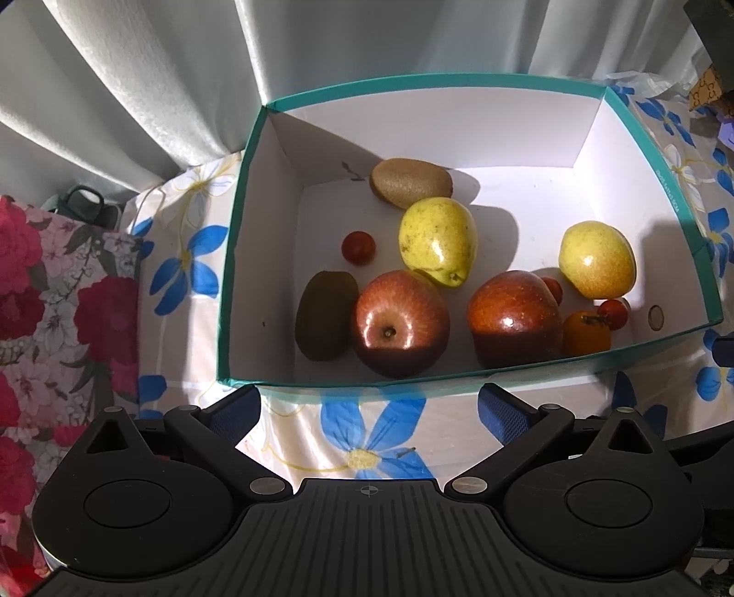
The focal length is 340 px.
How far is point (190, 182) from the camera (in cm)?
35.3
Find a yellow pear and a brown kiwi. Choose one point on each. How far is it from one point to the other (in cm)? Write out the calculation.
Yellow pear: at (436, 237), depth ≈ 21.4 cm
Brown kiwi: at (330, 295), depth ≈ 23.8 cm
Gap in the image plane ≈ 7.9 cm
Depth gap = 23.8 - 21.4 = 2.4 cm
Total distance = √(gap in the image plane² + depth gap²) = √(7.9² + 2.4²) = 8.3 cm
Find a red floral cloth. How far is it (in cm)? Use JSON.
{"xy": [77, 351], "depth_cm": 23.1}
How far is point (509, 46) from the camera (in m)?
0.304
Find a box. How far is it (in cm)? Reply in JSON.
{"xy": [539, 156], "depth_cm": 27.7}
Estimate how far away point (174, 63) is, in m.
0.217
